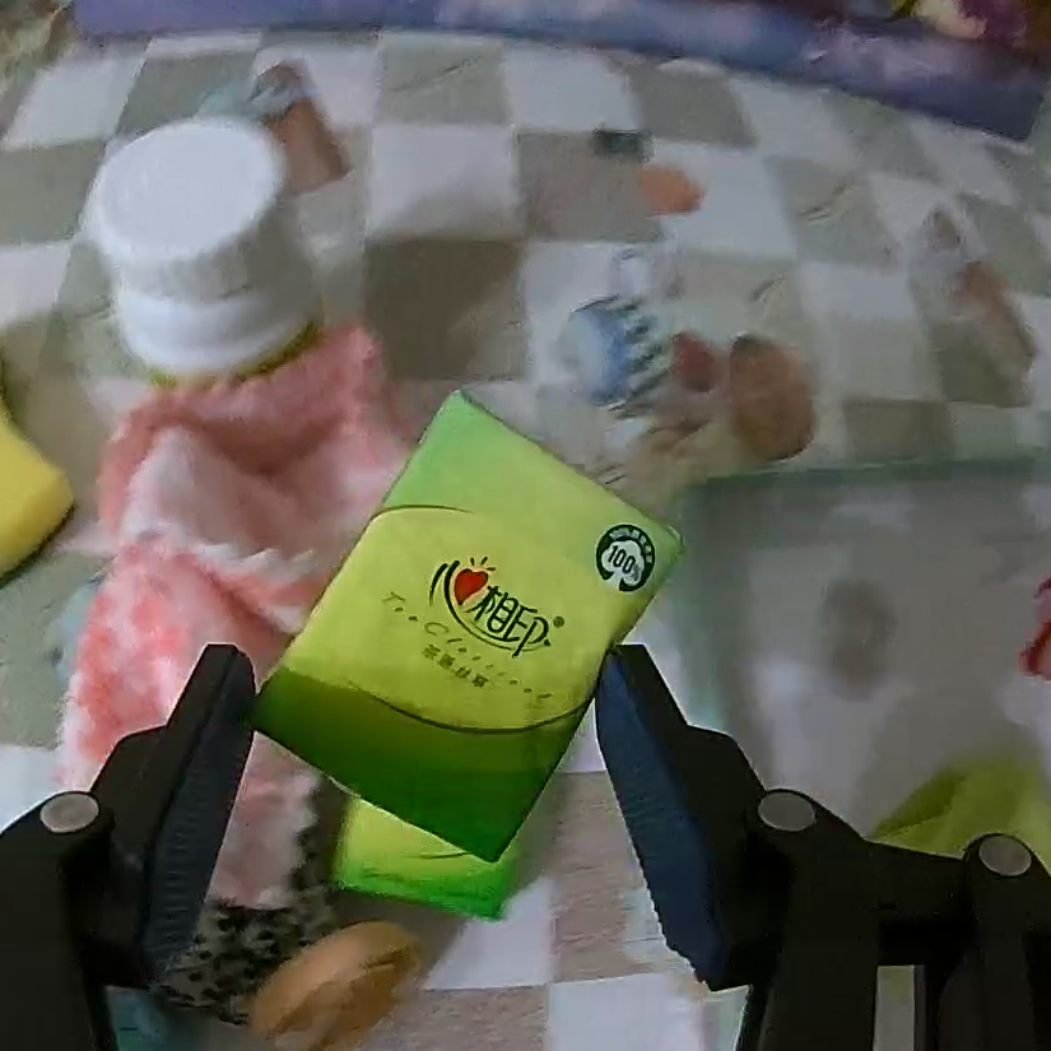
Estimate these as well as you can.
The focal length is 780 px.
**check: width of the green tissue pack near (438, 677) < 70 mm? Yes or no?**
yes

**Tell me how far it is between the pink-and-white fluffy cloth near (233, 492) and the green tissue pack near (438, 677).**
about 101 mm

**checking depth order, the pink-and-white fluffy cloth or the green tissue pack near (438, 677) nearer the camera?**
the green tissue pack

